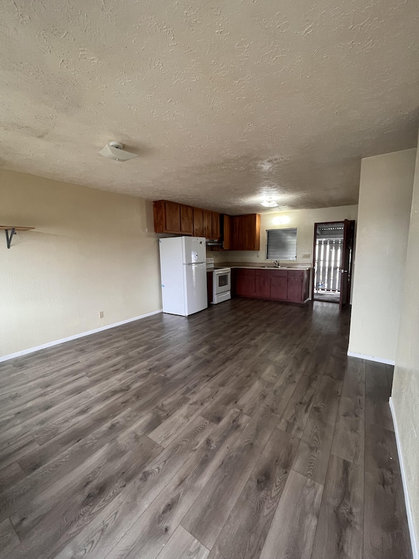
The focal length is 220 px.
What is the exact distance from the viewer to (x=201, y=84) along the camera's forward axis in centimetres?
140

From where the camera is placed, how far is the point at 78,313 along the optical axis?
368 centimetres

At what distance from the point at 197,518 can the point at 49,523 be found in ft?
2.51

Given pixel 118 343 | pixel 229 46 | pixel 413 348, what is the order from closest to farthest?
pixel 229 46
pixel 413 348
pixel 118 343

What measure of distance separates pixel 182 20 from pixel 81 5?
1.42 feet

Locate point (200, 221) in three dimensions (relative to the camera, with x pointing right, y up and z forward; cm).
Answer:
(-24, 145, 556)

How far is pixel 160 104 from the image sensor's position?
158 cm

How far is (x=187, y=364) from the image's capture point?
274 centimetres

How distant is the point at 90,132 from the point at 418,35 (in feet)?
7.34

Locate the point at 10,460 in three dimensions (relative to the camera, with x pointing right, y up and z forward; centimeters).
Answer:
(-136, -124, 153)

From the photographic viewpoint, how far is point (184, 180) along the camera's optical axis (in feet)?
11.0

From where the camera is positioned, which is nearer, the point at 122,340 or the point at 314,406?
the point at 314,406

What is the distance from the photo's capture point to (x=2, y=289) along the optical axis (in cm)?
287

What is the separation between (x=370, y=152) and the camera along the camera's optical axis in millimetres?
2387

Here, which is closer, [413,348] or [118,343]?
[413,348]

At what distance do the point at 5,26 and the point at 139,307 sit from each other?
13.3ft

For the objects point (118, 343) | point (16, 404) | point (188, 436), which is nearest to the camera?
point (188, 436)

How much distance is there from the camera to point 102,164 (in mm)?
2682

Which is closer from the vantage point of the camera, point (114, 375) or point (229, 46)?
point (229, 46)

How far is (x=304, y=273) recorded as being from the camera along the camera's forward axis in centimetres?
555

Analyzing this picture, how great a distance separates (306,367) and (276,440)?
3.94 ft

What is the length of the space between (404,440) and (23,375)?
3.57 meters

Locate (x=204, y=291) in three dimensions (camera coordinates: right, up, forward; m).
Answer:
(-0.12, -0.28, 5.25)
